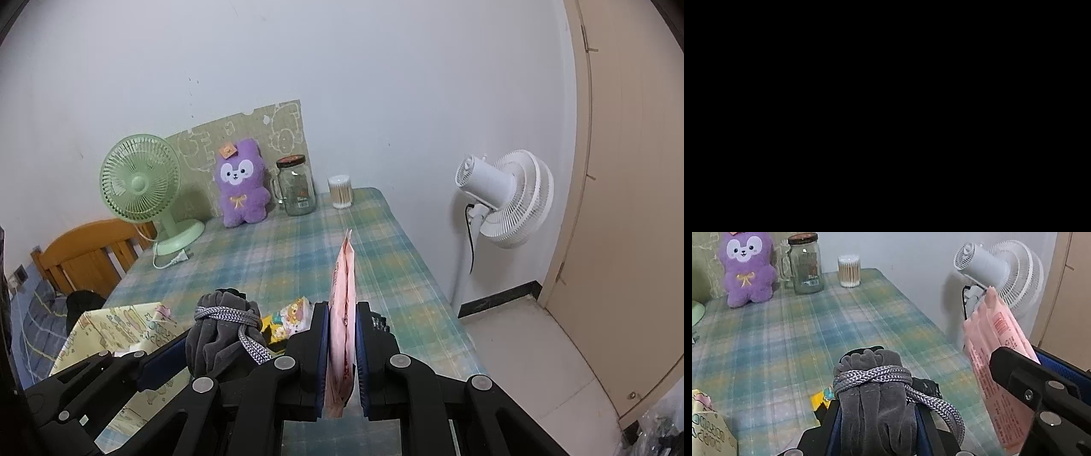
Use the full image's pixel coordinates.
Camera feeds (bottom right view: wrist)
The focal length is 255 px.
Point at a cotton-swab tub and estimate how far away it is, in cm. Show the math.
Pixel: (849, 271)
Endpoints: (848, 254), (850, 287)
Span in the image = √((850 − 848)² + (287 − 254)²) = 33 px
Real span ≈ 8.2 cm
Depth = focal length × real span ÷ span in the image = 255 × 8.2 ÷ 33 = 63.4 cm
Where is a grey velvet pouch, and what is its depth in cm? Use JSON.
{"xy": [873, 413], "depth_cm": 10.6}
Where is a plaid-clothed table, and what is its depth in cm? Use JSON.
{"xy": [790, 335], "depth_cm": 45.8}
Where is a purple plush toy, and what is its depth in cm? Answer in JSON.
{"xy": [745, 259], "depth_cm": 51.8}
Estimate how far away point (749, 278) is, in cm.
53.2
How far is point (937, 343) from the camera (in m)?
0.430
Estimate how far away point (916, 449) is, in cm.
10.3
